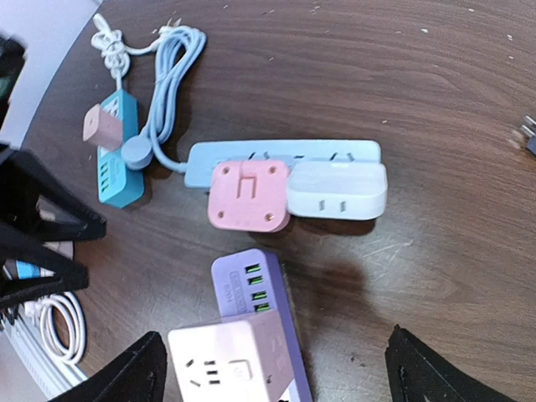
Question: Suppose someone mistakenly exchanged the positions of the pink adapter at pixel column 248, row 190 and the light blue power strip at pixel column 121, row 186. Would the light blue power strip at pixel column 121, row 186 end up on the left or right of the pink adapter from this camera's view?
Answer: Right.

Question: If the light blue power strip at pixel column 121, row 186 is towed to the left on screen, is it being pulled toward the pink adapter?
Answer: No.

